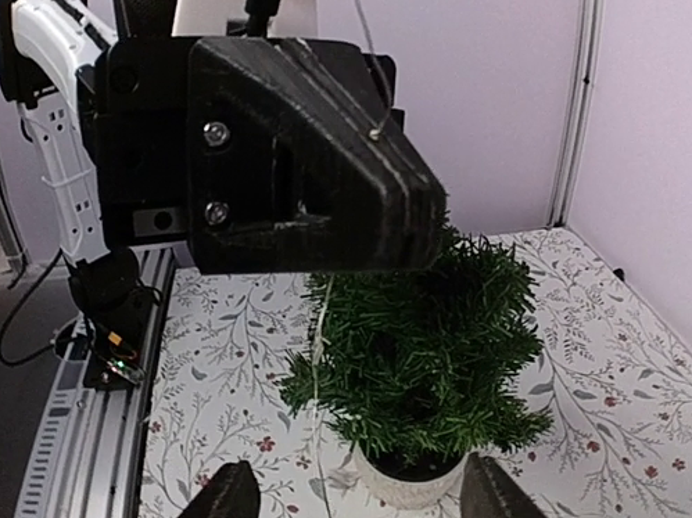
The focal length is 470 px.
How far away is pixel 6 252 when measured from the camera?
0.70 metres

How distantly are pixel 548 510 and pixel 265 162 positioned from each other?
1.425ft

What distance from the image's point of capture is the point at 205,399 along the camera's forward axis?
0.51m

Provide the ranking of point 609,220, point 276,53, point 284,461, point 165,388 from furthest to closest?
point 609,220, point 165,388, point 284,461, point 276,53

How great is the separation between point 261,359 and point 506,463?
0.31m

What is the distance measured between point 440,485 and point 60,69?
0.45 metres

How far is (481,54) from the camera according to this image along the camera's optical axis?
2.265 ft

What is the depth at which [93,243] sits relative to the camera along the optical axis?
1.565 feet

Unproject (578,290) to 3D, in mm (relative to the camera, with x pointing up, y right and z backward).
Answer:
(-50, 358, -668)

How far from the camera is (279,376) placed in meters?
0.55

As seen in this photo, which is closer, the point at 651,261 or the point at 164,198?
the point at 164,198

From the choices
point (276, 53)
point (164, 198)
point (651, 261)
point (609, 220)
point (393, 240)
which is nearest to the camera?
point (393, 240)

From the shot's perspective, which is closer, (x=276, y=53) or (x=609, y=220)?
(x=276, y=53)

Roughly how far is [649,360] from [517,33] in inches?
21.25

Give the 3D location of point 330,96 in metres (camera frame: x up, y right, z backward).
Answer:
(0.033, -0.003, -0.093)

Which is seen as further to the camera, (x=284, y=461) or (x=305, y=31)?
(x=284, y=461)

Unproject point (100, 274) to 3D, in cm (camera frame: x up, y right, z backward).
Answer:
(-2.0, -28.4, -49.8)

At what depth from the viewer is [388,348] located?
0.29 m

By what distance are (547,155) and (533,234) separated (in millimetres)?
152

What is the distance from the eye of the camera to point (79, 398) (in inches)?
19.73

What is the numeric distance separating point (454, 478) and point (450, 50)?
2.351 feet

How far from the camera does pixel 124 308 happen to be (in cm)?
55.0

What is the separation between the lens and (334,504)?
407 mm
